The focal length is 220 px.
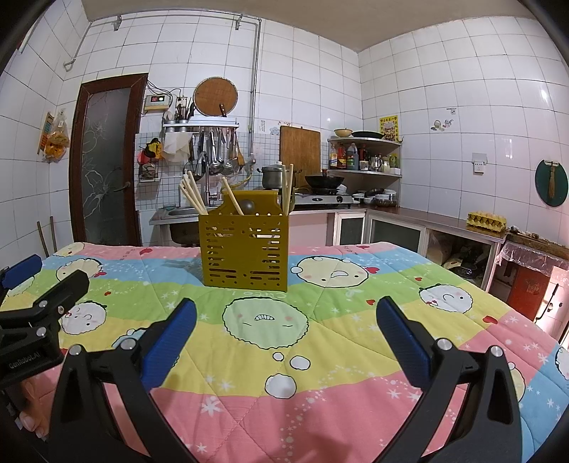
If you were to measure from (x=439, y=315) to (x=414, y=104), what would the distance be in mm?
2211

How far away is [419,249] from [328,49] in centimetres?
234.9

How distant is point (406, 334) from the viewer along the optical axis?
72mm

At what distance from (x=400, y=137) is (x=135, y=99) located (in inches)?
96.44

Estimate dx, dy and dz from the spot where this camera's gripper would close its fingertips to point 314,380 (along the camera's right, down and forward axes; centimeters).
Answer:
(2.7, 10.6, 4.9)

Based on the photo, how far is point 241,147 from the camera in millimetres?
1700

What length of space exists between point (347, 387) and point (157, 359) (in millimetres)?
179

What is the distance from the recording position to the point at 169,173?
147.6cm

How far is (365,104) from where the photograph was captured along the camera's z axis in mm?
2174

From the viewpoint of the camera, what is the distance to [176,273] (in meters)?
0.40

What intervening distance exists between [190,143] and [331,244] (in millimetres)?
1306

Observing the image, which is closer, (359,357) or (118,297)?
(359,357)

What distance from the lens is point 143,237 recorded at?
4.866 feet

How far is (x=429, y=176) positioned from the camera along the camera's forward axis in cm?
165.2

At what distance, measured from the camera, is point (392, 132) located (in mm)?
1931

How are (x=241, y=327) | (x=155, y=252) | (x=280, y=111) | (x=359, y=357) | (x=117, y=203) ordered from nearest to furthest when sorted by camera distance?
(x=359, y=357)
(x=241, y=327)
(x=155, y=252)
(x=117, y=203)
(x=280, y=111)

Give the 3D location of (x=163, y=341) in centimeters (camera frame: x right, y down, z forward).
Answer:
(-4.6, 4.1, 6.6)

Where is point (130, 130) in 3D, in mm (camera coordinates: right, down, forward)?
(-1200, -802, 1242)

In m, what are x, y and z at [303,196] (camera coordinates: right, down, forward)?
(0.120, -0.256, 1.487)

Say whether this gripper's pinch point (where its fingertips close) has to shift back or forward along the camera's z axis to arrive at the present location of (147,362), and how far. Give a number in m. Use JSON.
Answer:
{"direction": "back", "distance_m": 0.075}

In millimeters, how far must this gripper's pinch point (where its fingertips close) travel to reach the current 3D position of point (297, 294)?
234

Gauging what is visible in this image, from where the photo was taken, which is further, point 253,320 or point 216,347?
point 253,320

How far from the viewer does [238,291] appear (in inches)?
14.00

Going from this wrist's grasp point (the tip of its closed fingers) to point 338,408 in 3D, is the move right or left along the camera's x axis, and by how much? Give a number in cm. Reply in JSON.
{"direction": "right", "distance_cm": 4.4}

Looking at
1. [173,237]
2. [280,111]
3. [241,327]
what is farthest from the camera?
[280,111]

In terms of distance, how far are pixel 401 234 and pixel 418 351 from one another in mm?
1567
